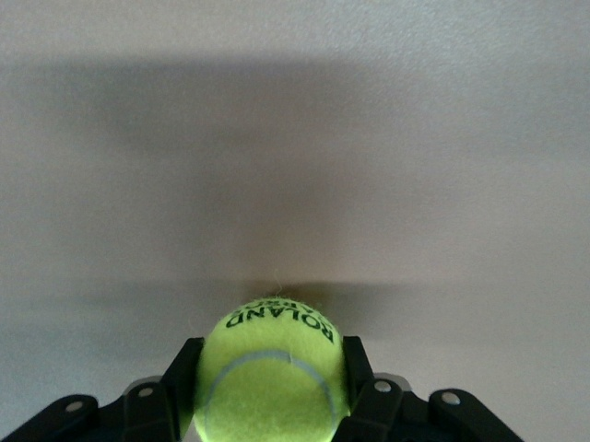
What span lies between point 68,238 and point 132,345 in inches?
2.48

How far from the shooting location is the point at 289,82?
128 mm

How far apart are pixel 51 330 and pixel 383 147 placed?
0.597ft

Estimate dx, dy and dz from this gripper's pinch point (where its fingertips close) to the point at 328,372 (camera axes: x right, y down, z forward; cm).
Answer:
(2.2, -0.7, -3.8)

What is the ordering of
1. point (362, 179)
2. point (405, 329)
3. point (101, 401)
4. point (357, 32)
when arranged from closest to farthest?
point (357, 32)
point (362, 179)
point (405, 329)
point (101, 401)

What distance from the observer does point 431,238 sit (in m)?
0.151

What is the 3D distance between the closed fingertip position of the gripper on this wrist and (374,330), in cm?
5.0

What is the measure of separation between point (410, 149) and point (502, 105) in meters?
0.036

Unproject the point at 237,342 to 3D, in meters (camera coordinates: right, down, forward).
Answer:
(-0.021, 0.043, 0.128)

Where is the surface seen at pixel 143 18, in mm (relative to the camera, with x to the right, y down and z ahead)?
(-53, -70, 121)

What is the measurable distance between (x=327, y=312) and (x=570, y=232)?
109 millimetres

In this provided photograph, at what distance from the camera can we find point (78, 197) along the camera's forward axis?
14.8 centimetres

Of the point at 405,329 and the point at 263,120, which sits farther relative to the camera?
the point at 405,329

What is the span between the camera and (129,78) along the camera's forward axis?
0.129 metres

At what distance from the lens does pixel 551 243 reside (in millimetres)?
151

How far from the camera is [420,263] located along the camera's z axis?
0.513 ft

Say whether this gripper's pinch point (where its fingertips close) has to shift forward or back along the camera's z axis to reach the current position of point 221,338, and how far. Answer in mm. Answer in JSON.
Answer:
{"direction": "back", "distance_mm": 31}

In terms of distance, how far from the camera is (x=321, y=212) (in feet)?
0.485

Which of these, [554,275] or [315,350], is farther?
[554,275]

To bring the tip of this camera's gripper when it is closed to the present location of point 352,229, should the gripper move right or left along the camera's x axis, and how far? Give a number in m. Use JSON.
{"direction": "right", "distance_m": 0.034}

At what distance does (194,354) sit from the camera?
13.9 centimetres

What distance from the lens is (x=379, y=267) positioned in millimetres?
158

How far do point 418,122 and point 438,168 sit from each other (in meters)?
0.020

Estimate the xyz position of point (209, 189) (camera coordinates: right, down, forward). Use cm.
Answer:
(-3.6, -1.4, 14.5)

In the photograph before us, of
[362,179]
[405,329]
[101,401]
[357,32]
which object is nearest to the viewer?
[357,32]
